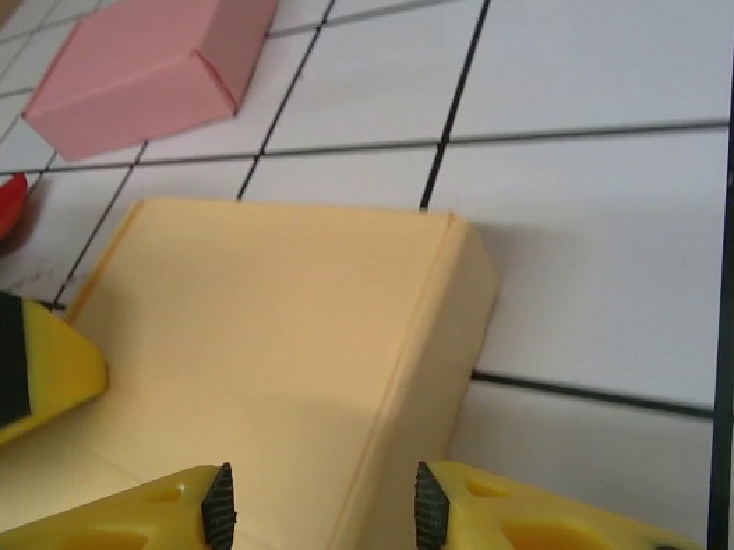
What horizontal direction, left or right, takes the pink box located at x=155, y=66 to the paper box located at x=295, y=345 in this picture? right
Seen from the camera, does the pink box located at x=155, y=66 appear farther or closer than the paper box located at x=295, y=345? farther
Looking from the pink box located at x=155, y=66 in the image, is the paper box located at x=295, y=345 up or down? down
